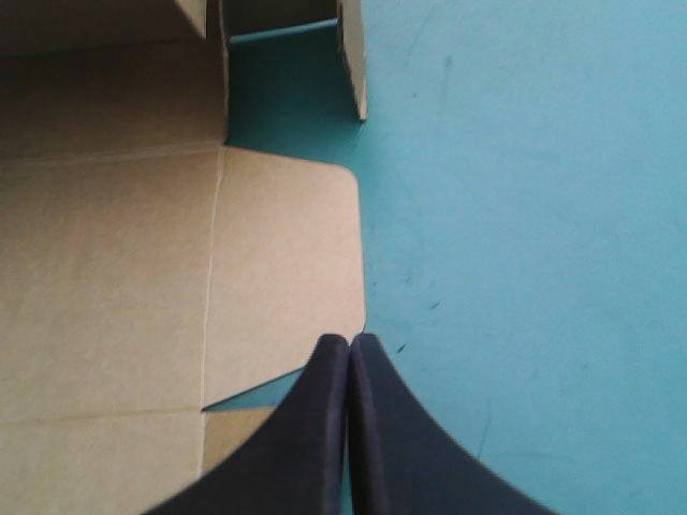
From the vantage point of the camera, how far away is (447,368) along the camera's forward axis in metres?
0.300

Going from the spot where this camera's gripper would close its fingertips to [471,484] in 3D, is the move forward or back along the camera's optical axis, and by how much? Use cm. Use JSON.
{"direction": "back", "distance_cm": 5.7}

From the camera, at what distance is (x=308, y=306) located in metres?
0.322

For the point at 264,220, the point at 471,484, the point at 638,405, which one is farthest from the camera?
the point at 264,220

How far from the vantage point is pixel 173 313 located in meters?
0.327

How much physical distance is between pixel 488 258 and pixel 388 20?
0.680 ft

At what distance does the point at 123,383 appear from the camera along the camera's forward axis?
311mm

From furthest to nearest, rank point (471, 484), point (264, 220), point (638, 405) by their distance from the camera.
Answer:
1. point (264, 220)
2. point (638, 405)
3. point (471, 484)

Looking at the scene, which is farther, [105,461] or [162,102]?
[162,102]

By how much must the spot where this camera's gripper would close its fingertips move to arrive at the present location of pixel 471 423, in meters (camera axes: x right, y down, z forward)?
(0.069, 0.071, 0.165)

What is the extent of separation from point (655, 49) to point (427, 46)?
0.159 m

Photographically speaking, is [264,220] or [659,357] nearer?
[659,357]

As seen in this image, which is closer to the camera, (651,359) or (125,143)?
(651,359)

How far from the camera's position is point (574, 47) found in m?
0.385

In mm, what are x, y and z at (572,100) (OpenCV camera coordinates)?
(158, -91, 367)

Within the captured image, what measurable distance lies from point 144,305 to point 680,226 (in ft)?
1.087

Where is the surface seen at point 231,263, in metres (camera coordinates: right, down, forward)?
(-0.070, 0.020, 0.338)

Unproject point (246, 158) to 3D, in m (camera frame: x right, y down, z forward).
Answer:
(-0.067, -0.052, 0.371)

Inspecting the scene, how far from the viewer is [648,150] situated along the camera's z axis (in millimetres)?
347

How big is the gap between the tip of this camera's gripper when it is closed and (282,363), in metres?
0.195

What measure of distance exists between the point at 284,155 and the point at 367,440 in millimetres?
306

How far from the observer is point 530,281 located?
0.318 meters

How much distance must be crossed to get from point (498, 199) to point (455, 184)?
0.095ft

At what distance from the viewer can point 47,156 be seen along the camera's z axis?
38.7 cm

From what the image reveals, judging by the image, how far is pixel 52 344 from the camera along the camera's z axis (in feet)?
1.064

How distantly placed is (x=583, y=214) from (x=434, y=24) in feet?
0.603

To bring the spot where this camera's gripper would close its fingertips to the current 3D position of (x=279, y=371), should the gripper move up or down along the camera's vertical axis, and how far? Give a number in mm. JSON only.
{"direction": "down", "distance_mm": 48}
